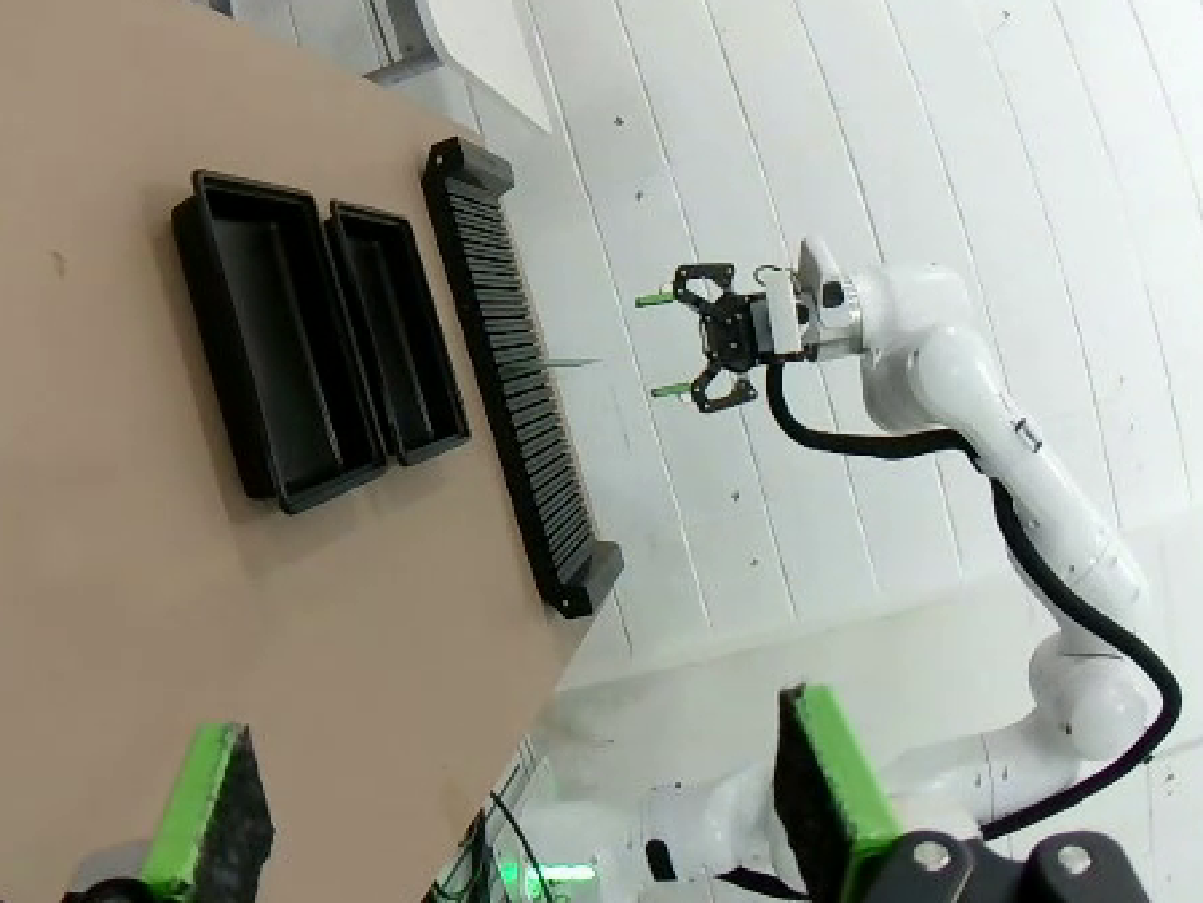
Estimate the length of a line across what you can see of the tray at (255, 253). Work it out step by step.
Real size ≈ 18.7 cm
Opposite edges: (234, 179), (321, 502)
Apparent size = √((321 - 234)² + (502 - 179)²) = 335 px
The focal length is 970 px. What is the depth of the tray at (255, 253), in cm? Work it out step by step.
Depth = focal length × real size / apparent size = 970 × 18.7 / 335 = 54.1 cm
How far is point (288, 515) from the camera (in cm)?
53.4
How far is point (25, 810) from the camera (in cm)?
29.9
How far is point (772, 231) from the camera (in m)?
2.006
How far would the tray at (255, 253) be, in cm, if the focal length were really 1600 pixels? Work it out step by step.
Depth = focal length × real size / apparent size = 1600 × 18.7 / 335 = 89.3 cm
